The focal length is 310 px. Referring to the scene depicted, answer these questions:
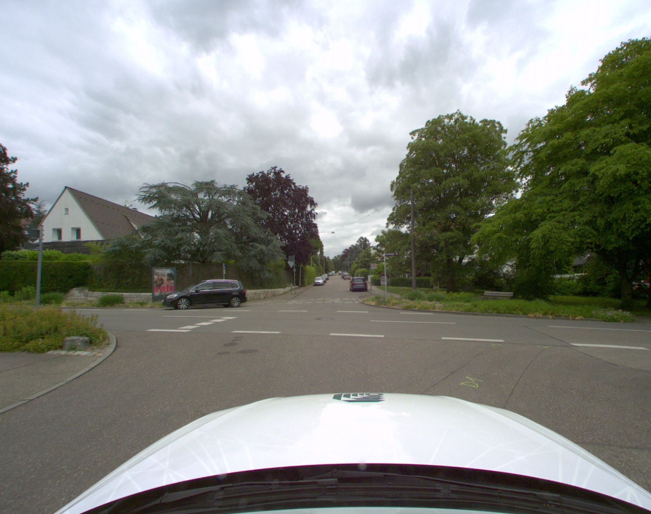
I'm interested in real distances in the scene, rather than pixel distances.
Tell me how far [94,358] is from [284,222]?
37828mm

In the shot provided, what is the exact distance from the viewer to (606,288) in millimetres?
27302

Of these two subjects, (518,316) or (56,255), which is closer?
(518,316)

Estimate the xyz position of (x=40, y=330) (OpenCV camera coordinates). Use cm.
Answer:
(-694, 182, 819)

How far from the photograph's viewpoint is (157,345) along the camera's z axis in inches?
302

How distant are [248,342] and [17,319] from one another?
578 centimetres

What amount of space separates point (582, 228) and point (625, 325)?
201 inches

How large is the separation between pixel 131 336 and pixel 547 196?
62.8 feet

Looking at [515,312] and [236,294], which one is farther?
[236,294]

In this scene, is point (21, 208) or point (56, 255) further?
point (21, 208)

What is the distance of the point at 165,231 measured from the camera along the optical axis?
24323 millimetres

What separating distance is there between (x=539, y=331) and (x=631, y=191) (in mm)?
9036

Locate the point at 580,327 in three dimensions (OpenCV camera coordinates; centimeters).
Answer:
(829, 225, 917)

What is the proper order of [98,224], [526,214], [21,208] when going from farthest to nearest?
[21,208] → [98,224] → [526,214]

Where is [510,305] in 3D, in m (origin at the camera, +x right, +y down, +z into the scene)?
(8.31, 2.16, 13.02)

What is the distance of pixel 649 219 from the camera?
11.5 m

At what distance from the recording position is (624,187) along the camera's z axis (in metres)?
12.0

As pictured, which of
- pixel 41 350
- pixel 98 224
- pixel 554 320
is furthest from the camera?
pixel 98 224

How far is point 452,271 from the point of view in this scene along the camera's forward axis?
26867mm

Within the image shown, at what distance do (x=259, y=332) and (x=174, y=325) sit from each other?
3.75m

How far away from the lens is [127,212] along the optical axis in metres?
43.4

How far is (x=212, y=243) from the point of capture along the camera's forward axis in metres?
24.9

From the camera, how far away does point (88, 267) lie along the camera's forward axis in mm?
24599
